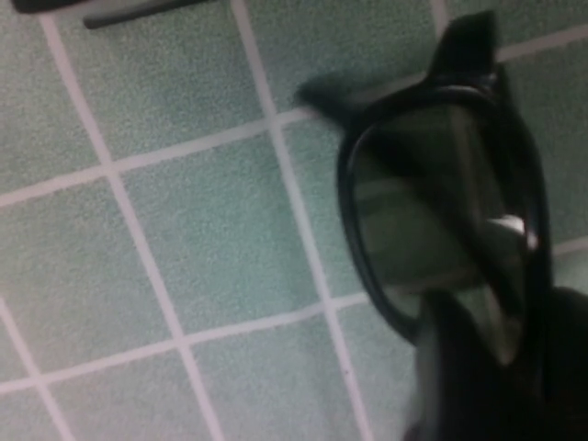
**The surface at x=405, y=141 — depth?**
The depth is 12.5 centimetres.

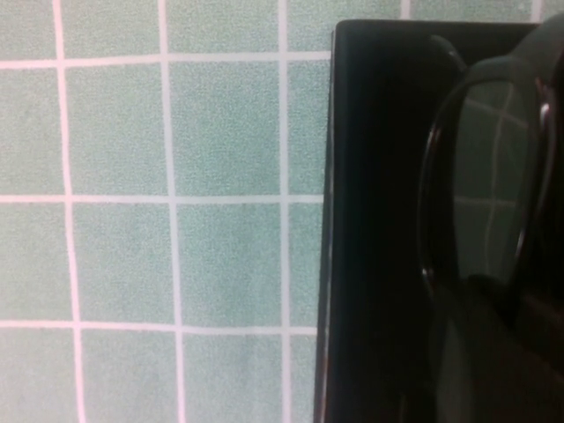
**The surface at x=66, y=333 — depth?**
The depth is 20.4 centimetres.

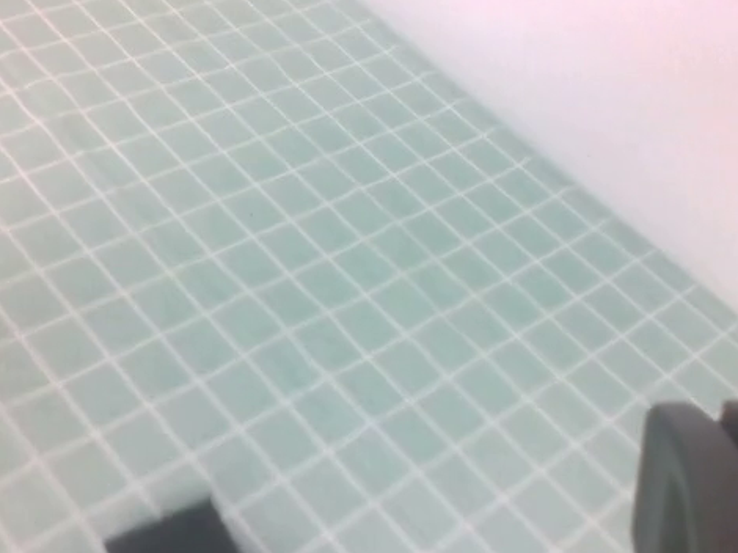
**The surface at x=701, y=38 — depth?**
The depth is 73.7 centimetres.

